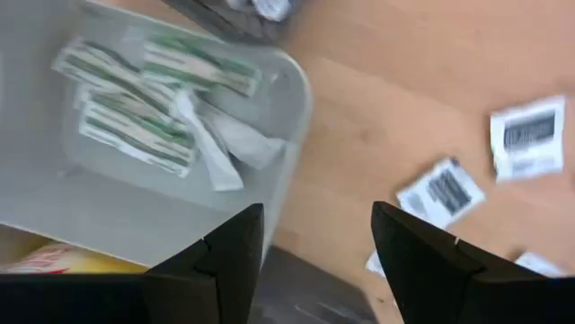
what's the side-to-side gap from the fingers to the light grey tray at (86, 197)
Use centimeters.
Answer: left: 16.5 cm
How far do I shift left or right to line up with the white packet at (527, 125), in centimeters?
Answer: right: 16.5 cm
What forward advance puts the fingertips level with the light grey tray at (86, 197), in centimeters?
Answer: about 9.9 cm
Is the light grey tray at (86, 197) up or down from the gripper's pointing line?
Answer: down
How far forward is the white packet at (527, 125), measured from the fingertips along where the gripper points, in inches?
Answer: about 4.4 in
